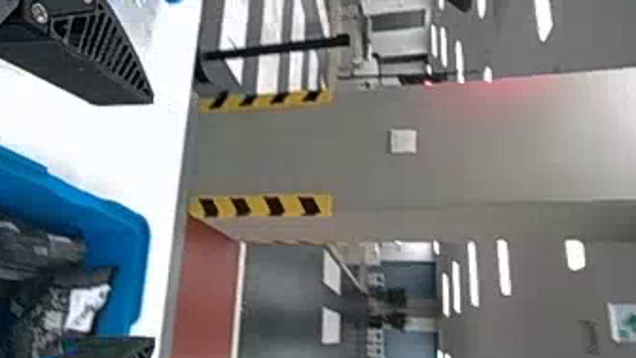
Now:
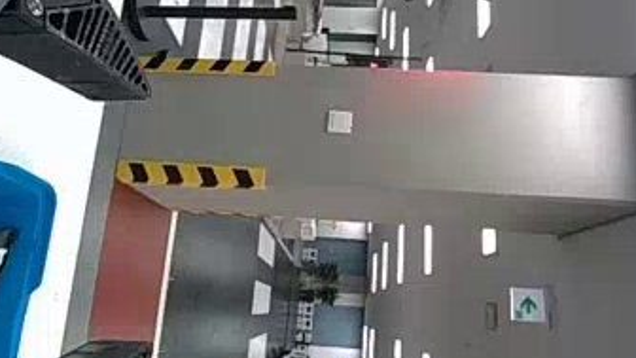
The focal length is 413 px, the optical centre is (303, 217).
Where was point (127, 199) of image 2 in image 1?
[200, 233]
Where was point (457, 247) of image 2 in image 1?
[537, 263]
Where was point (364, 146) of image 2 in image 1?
[429, 164]
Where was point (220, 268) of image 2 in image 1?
[288, 297]
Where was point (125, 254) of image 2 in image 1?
[200, 288]
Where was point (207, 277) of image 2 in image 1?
[276, 307]
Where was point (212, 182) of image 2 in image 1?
[279, 211]
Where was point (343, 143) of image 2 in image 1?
[407, 162]
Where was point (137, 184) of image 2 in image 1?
[208, 218]
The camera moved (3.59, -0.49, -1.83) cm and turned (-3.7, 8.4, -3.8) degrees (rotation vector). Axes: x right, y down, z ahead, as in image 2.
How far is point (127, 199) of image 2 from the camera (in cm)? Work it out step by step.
Match in image 1: (200, 233)
Lens distortion: small
With the camera's turn undone = (200, 233) rotated by (3.7, -8.4, 3.8) degrees = (133, 197)
Parallax in x = 133 - 127 = 6 px, too small to triangulate
Depth ≈ 246.2 cm
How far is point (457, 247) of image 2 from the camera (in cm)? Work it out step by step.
Match in image 1: (537, 263)
Lens distortion: small
With the camera's turn undone = (537, 263) rotated by (3.7, -8.4, 3.8) degrees = (459, 246)
Parallax in x = 459 - 457 = 2 px, too small to triangulate
Depth ≈ 494.8 cm
